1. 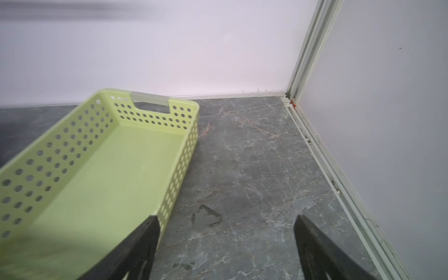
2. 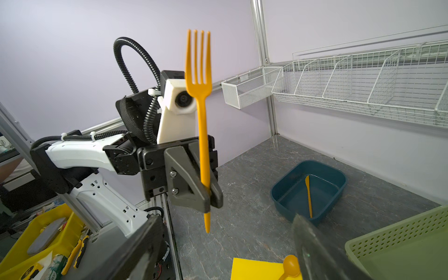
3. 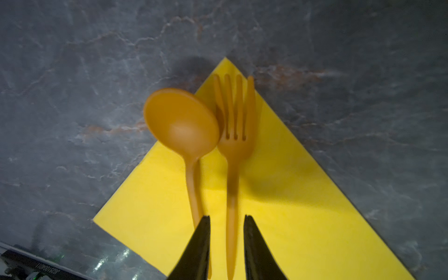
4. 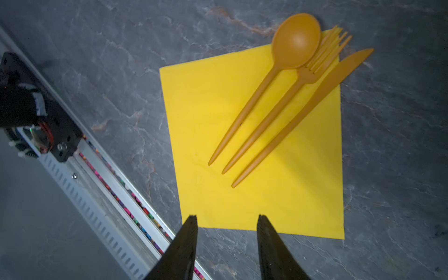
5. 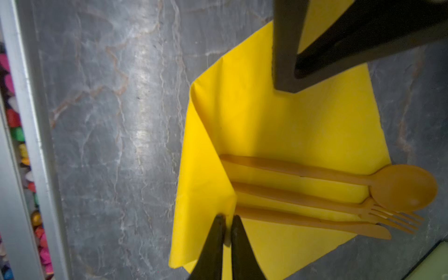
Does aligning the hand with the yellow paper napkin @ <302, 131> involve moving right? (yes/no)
Yes
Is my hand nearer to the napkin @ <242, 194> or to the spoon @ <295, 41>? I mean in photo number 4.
napkin
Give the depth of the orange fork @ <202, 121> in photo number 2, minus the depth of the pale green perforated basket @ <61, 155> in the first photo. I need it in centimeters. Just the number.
-11.8
